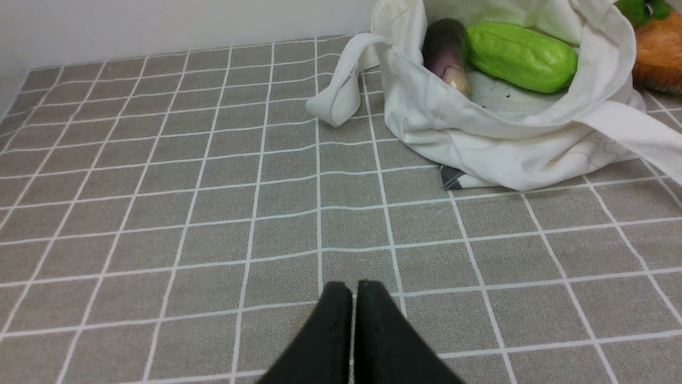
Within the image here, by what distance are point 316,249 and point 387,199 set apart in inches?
2.59

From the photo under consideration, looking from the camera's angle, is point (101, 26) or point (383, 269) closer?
point (383, 269)

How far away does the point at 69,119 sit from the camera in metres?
0.456

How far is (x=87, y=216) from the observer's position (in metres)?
0.352

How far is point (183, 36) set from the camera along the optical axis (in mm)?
533

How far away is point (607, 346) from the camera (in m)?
0.251

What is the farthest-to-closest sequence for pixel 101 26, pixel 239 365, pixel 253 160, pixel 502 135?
pixel 101 26, pixel 253 160, pixel 502 135, pixel 239 365

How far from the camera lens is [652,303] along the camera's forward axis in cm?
26.7

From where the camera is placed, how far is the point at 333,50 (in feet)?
1.698

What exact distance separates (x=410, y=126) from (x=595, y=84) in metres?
0.142

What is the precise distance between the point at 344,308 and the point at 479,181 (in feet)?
0.849

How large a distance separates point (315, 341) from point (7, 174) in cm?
41.6

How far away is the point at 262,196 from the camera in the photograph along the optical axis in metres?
0.355

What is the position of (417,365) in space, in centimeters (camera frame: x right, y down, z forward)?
(1.2, 2.8, 7.9)

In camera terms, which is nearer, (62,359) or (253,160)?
(62,359)

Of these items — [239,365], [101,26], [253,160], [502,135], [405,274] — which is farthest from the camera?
[101,26]

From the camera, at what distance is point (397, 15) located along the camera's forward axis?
0.401 metres

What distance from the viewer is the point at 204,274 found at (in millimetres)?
305

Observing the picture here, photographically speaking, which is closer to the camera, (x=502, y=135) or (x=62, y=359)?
(x=62, y=359)

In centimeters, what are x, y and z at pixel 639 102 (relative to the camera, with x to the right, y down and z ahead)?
(22.5, -7.3, 36.7)

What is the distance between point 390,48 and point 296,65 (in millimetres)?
164

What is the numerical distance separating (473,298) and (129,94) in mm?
389

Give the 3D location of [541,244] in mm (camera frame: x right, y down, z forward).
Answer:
(124, 29, 303)
